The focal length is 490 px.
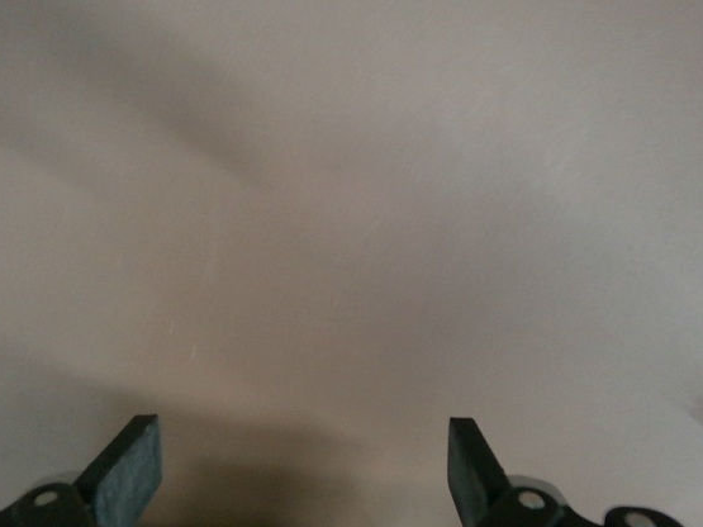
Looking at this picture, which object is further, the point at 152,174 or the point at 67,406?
the point at 67,406

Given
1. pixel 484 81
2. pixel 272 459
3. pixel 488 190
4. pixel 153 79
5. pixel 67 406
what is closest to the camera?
pixel 153 79

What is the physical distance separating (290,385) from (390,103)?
0.221 metres

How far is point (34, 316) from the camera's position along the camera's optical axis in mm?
322

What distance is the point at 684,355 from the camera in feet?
1.366

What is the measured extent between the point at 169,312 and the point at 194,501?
0.662ft

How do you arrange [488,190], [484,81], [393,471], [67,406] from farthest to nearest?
1. [393,471]
2. [67,406]
3. [488,190]
4. [484,81]

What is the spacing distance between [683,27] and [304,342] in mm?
308

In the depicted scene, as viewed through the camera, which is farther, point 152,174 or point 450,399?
point 450,399

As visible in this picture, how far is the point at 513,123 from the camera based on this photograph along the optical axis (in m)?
0.302

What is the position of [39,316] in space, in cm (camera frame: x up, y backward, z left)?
(-3.6, -32.3, 21.1)

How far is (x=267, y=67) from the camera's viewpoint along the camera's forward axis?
268mm

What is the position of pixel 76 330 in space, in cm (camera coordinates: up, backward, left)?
(-4.6, -33.1, 19.0)

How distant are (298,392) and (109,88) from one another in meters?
0.248

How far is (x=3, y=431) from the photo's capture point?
365 mm

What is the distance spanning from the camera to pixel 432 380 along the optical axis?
1.295 feet

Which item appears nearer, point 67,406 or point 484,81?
point 484,81

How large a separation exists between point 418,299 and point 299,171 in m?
0.128

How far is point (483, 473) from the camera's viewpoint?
11.9 cm

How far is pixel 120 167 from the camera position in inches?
11.16

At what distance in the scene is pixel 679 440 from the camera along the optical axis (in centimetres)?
47.0

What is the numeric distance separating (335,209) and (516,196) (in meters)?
0.120

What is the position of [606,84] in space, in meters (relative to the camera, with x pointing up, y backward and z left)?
(0.108, -0.297, -0.153)
